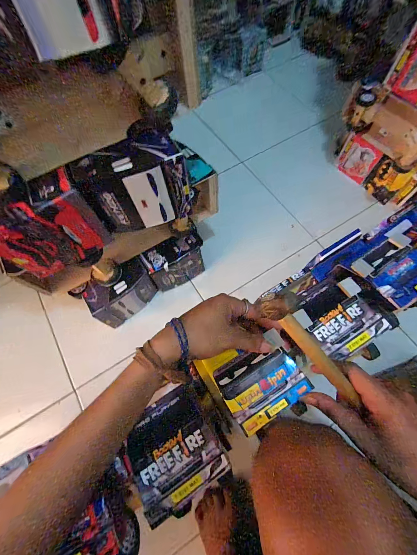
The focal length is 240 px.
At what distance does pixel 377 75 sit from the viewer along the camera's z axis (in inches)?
24.48

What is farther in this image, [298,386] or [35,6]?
[298,386]

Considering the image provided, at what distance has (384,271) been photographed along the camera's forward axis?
355mm

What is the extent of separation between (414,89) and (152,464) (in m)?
0.913

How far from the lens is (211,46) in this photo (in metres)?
0.942

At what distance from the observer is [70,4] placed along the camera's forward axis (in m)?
0.193

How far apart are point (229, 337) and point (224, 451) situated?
0.127m

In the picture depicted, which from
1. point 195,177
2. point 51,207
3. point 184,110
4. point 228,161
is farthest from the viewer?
point 184,110

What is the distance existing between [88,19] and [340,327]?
1.360ft

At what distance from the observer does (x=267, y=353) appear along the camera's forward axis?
0.313m

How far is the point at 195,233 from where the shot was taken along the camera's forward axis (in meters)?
0.614

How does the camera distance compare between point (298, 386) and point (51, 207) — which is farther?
point (51, 207)

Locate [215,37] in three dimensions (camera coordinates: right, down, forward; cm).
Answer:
(2.6, -90.7, 92.0)

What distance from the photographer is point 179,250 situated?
1.975 ft

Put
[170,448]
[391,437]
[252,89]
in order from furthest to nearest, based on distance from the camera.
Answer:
1. [252,89]
2. [170,448]
3. [391,437]

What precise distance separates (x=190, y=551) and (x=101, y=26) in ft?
2.677

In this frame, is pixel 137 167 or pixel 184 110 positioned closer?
pixel 137 167

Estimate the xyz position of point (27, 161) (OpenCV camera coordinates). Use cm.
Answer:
(-24.5, -15.7, 33.0)

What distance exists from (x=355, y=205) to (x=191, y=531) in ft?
3.578

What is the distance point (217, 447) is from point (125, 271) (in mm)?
427

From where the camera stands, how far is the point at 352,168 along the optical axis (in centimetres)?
80.7

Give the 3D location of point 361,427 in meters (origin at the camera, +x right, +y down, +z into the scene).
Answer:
(0.159, 0.156, 0.247)

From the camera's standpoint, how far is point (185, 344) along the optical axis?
0.839ft
